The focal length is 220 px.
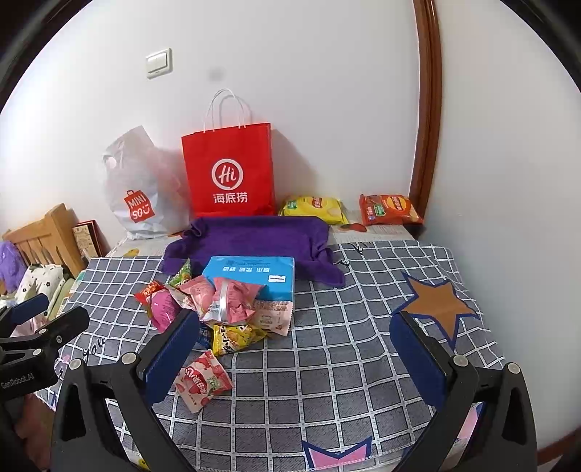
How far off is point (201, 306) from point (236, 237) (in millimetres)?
286

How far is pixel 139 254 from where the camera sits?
1.629 feet

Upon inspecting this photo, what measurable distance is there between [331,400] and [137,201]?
642mm

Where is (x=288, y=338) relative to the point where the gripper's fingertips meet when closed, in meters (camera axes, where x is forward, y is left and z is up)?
(0.184, 0.012, -0.098)

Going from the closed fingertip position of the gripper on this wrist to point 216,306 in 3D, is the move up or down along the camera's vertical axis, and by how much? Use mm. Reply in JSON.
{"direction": "down", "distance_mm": 39}

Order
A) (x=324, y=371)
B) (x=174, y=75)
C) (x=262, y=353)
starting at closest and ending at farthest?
(x=324, y=371) < (x=262, y=353) < (x=174, y=75)

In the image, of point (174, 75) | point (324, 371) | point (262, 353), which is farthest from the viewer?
point (174, 75)

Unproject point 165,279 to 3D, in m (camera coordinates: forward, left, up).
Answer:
(0.418, 0.279, -0.069)

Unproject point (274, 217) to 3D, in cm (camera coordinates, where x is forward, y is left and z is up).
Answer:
(57.6, 5.3, 7.8)

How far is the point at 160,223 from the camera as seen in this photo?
1.788 feet

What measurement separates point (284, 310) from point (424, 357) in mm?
271

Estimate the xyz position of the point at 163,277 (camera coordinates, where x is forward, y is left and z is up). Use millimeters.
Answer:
(422, 286, -66)

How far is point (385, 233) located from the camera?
58.0cm

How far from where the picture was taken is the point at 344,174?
648 mm

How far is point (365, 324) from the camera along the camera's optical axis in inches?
12.84

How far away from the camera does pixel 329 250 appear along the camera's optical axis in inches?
17.49

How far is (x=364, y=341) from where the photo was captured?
29.9cm

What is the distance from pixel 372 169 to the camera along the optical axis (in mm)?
640

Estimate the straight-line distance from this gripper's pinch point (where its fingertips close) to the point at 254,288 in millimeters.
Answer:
185

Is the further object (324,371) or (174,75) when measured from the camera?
(174,75)

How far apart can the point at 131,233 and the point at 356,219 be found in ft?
2.28

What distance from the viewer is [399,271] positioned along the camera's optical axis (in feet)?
1.42

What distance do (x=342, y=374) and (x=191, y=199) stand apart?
23.54 inches

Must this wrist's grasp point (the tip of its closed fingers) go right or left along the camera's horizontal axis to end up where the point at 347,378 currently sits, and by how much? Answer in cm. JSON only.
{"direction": "right", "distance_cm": 6.7}

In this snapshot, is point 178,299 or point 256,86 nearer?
point 178,299

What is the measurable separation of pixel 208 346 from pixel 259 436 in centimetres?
15.2

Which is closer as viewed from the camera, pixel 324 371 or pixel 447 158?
pixel 324 371
